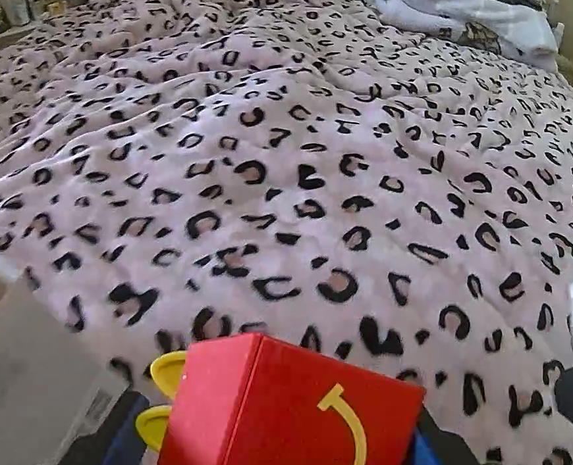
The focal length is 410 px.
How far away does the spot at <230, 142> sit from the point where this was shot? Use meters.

Around 0.467 meters

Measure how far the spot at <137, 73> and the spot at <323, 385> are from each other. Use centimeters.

Around 69.1 centimeters

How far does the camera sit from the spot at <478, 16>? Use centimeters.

Around 82.8 centimeters

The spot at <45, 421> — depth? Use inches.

Around 7.6 inches

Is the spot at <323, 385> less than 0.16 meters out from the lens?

Yes

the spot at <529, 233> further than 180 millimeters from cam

Yes

